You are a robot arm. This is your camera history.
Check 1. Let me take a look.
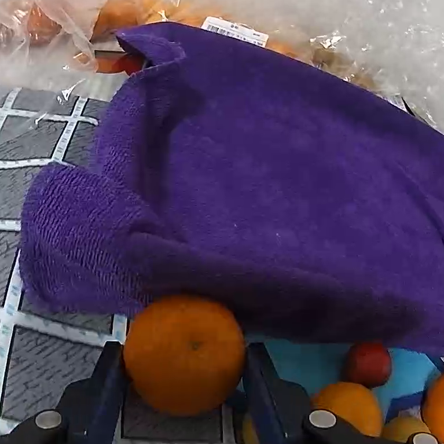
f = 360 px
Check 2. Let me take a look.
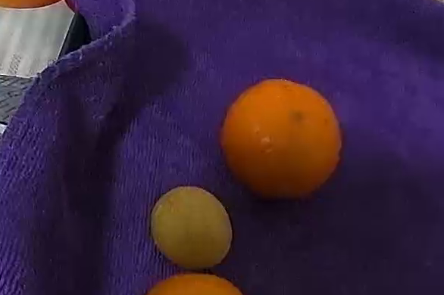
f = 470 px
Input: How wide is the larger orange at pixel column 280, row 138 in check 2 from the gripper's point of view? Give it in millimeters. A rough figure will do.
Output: 41
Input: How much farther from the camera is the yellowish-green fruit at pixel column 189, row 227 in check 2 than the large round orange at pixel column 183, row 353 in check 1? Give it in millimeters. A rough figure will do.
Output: 32
